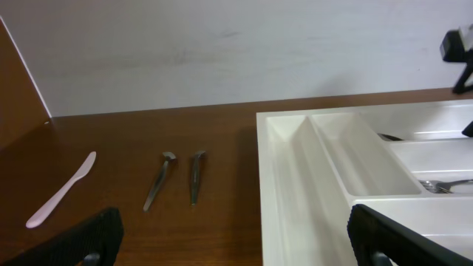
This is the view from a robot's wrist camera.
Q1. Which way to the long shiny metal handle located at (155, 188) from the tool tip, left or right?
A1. Hmm, left.

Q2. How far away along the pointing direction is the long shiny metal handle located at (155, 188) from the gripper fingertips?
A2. Around 21.6 cm forward.

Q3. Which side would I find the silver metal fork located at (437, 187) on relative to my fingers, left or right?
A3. The answer is right.

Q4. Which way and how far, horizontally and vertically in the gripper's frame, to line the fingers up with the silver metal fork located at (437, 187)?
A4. The sideways and vertical offset from the gripper's axis to the silver metal fork located at (437, 187) is 26.4 cm right and 12.9 cm down.

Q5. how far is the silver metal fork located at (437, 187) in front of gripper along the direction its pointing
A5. It's 18.0 cm.

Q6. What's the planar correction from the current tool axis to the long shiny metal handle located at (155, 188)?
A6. The gripper should go 12.3 cm left and 16.1 cm down.

